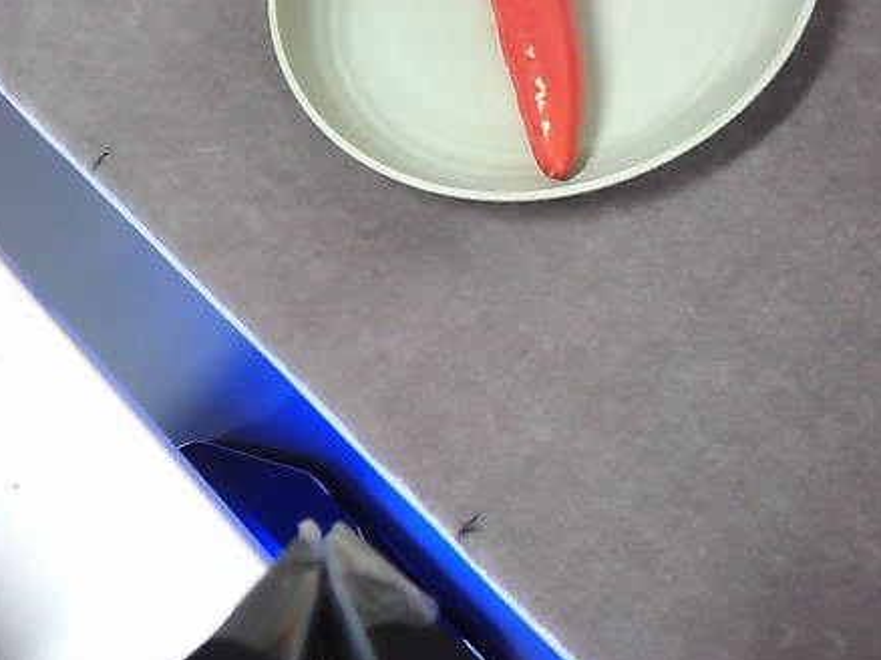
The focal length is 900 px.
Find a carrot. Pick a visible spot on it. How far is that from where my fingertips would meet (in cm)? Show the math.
Where the fingertips would meet: pixel (324, 554), depth ≈ 13.4 cm
Carrot: pixel (534, 21), depth ≈ 32.2 cm
Forward = object depth - fingertip depth = 32.2 - 13.4 = 18.8 cm
Right of the fingertips ≈ 7.4 cm
Down from the fingertips ≈ -15.3 cm
Distance = √(forward² + right² + down²) = √(18.8² + 7.4² + (-15.3)²) = 25.3 cm
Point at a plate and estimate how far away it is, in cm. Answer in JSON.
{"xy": [371, 63], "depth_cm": 36.4}
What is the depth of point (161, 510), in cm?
34.4
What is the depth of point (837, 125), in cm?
31.6
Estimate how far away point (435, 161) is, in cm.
33.8
